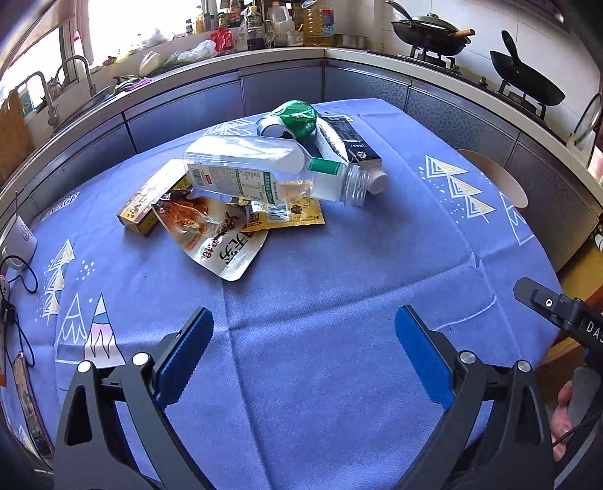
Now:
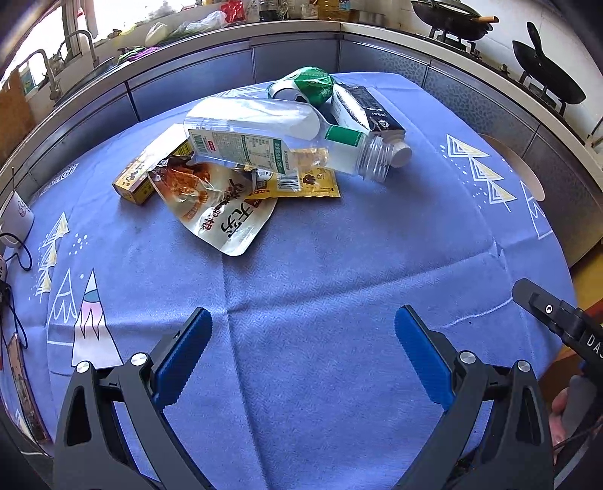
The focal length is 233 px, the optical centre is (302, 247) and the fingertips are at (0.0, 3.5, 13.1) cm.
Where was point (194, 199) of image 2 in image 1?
[194, 230]
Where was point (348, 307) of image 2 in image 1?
[335, 321]
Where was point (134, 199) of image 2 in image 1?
[138, 230]
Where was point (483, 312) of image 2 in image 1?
[462, 319]
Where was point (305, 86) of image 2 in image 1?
[291, 122]
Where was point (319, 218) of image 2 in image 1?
[306, 245]
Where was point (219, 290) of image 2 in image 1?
[221, 311]
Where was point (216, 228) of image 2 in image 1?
[215, 256]
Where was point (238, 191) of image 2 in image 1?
[233, 223]
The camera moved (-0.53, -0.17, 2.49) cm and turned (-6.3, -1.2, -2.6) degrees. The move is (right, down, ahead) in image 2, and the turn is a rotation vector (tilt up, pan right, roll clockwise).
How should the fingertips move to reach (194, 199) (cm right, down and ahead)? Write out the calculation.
Match in image 1: (194, 230)
Lens distortion: small
Corrected for the turn = (194, 230) rotated by (6.3, 1.2, 2.6) degrees = (200, 199)
Disparity in x = 200 − 194 = 6 px, too small to triangulate
Depth by eye ≈ 18.9 cm
Right of the camera ≈ -9.7 cm
Down from the camera ≈ -4.3 cm
From the fingertips = (right, down, depth) − fingertips = (-9.7, -4.3, 18.9) − (0.0, 3.5, 13.1) = (-9.7, -7.8, 5.8) cm
Between the fingers? no
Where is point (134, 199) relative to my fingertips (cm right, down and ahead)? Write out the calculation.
Match in image 1: (138, 230)
Lens distortion: too large to triangulate
Depth by eye ≈ 19.9 cm
Right of the camera ≈ -18.2 cm
Down from the camera ≈ -5.2 cm
From the fingertips = (right, down, depth) − fingertips = (-18.2, -5.2, 19.9) − (0.0, 3.5, 13.1) = (-18.2, -8.7, 6.8) cm
Between the fingers? no
